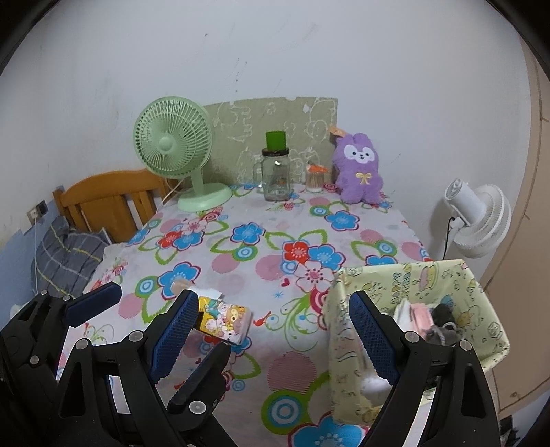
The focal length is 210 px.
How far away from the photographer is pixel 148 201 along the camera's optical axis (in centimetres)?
73.9

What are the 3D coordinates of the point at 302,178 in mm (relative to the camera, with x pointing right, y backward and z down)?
(93, -654, -181)

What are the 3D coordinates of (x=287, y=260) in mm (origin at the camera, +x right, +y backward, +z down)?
(26, -381, 45)

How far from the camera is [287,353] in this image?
237mm

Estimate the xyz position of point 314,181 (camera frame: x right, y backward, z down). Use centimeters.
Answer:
(12.1, -60.0, -15.8)

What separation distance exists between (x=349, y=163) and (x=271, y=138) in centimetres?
22.0

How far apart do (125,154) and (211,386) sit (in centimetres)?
89.6

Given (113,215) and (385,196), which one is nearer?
(385,196)

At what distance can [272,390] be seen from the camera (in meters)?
0.197

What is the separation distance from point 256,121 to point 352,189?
352mm

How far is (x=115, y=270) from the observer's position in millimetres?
373

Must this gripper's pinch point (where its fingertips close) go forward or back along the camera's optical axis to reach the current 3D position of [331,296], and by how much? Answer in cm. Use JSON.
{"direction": "forward", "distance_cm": 9.1}

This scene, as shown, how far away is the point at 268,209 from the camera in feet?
1.793

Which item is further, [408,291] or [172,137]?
[172,137]

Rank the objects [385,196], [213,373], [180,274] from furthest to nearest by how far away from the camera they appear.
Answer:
1. [385,196]
2. [180,274]
3. [213,373]

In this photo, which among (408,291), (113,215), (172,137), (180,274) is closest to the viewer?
(408,291)

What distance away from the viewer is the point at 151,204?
75.4 cm

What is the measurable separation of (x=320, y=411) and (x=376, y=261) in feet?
0.914

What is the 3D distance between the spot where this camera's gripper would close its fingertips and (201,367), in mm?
64

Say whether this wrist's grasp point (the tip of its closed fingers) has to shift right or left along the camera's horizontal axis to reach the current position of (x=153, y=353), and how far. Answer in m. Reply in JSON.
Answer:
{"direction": "left", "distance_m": 0.047}

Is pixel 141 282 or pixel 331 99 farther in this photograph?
pixel 331 99

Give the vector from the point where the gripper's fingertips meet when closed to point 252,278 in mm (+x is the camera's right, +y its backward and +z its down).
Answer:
(-37, -223, 35)

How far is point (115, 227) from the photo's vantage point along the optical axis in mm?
831

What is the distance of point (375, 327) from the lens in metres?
0.080

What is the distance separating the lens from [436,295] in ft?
0.750

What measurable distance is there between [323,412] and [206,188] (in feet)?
2.125

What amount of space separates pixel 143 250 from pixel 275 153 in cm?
39.8
